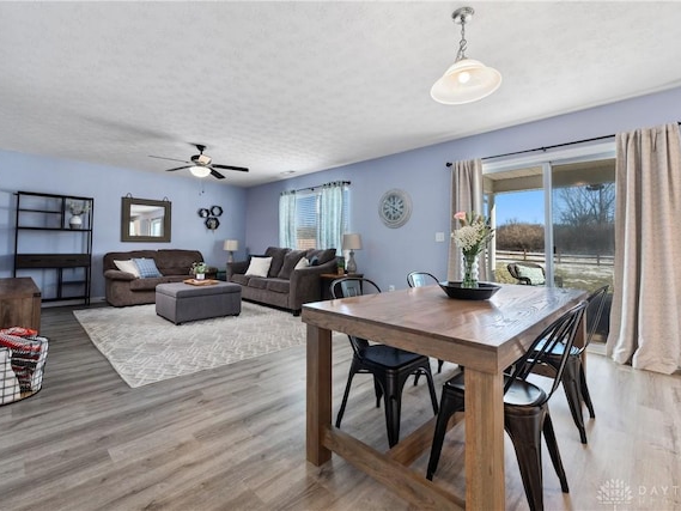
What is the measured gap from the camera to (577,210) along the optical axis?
11.4ft

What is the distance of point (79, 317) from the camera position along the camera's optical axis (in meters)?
4.68

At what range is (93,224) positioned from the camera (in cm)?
605

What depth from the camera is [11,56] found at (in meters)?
2.52

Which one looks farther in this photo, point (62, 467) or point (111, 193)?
point (111, 193)

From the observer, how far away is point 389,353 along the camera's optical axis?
1.89 m

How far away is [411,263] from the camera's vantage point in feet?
15.7

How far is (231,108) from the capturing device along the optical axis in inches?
135

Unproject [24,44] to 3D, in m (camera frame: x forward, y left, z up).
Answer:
(2.36, 2.20, 1.47)

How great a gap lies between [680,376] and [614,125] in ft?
7.53

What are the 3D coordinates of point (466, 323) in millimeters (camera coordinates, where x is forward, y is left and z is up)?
(1313, -502, -272)

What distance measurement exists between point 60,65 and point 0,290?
2.05 m

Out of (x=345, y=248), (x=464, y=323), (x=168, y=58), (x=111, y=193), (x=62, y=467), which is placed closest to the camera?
(x=464, y=323)

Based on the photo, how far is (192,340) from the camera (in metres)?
3.60

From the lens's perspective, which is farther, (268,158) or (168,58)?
(268,158)

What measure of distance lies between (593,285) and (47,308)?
7577 millimetres

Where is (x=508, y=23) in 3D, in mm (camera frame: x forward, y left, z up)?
(2055, -1050, 1452)

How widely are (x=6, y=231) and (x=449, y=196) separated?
6.71m

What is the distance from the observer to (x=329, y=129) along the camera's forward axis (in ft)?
13.2

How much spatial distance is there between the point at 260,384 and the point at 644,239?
11.5 feet

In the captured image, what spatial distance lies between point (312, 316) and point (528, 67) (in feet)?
8.47

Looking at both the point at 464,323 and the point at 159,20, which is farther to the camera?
the point at 159,20

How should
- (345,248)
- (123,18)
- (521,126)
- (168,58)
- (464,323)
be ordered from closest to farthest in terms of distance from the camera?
(464,323)
(123,18)
(168,58)
(521,126)
(345,248)
